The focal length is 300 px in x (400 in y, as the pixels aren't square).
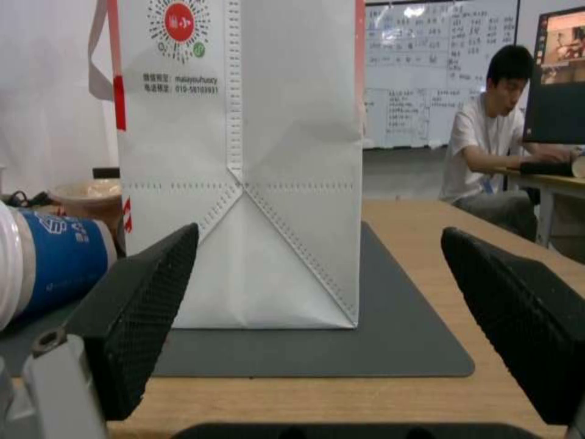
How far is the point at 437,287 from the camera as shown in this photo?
1.030 feet

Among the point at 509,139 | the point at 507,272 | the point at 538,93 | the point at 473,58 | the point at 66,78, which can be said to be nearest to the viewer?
the point at 507,272

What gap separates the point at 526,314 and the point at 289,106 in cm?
18.7

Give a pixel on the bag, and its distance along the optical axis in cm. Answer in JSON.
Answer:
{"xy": [256, 183], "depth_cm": 24.1}

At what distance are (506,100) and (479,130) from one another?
0.163 m

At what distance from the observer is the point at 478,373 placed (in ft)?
0.648

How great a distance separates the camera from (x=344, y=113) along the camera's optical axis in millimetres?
225

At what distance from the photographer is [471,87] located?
2442mm

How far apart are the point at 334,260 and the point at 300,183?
0.054 metres

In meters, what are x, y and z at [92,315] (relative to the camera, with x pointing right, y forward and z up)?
(-0.049, 0.072, -0.017)

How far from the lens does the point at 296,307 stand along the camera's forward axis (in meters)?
0.249

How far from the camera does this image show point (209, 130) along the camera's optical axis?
23.7cm

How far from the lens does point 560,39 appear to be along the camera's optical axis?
3.423 ft

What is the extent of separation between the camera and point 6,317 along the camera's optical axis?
24.3 centimetres

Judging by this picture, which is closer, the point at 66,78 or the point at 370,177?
the point at 66,78

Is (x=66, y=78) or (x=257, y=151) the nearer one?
(x=257, y=151)

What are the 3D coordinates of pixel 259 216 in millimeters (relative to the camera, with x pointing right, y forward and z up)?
(-29, 244, 2)

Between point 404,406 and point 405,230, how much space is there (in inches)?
14.40
